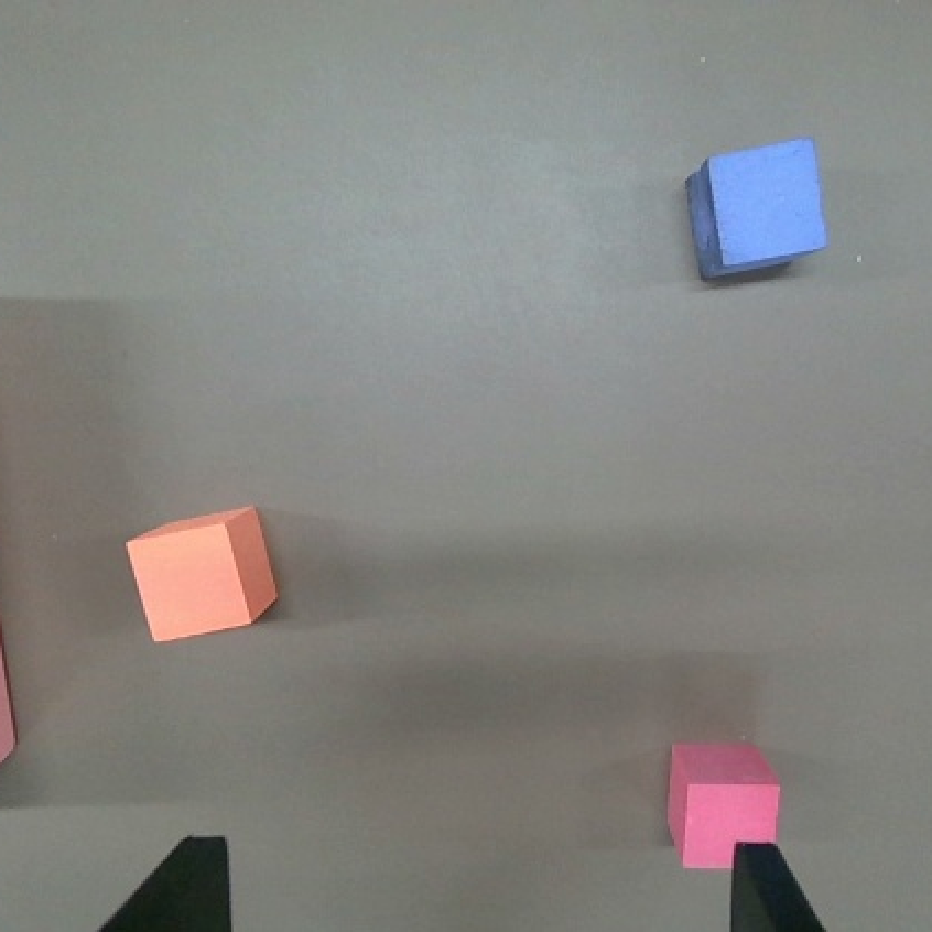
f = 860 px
Relative to the end effector, the block near x=206, y=578 falls on the left.
In the end effector frame, the vertical misalignment between the approach axis and the block near x=206, y=578 is 0.010 m up.
Measured along the approach axis, the fingertips are short of the block near x=206, y=578 by 0.333 m.
